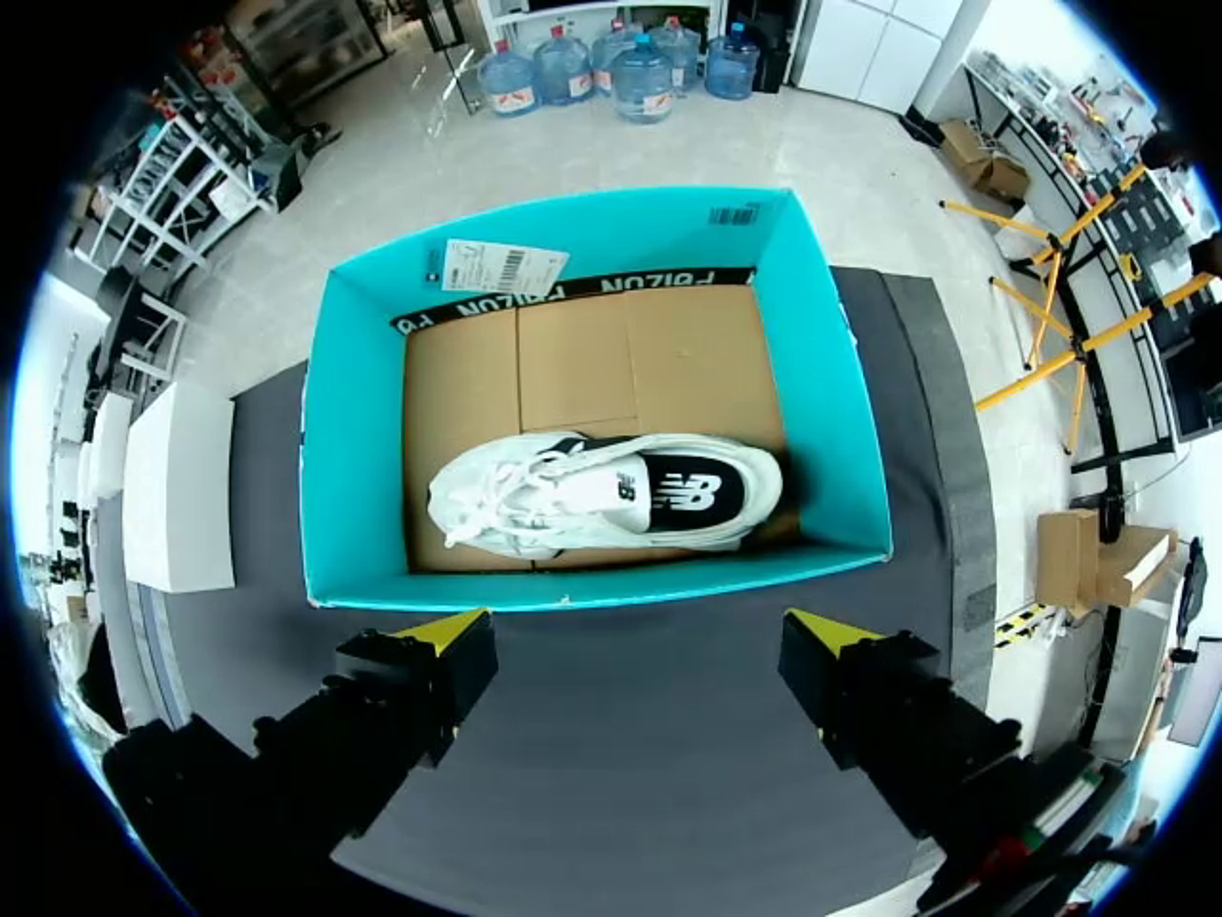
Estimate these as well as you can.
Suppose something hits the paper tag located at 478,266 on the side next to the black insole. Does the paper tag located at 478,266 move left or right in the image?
left
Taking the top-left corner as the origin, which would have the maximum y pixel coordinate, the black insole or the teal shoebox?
the black insole
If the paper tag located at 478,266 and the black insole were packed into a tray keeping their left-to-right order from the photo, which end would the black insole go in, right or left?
right
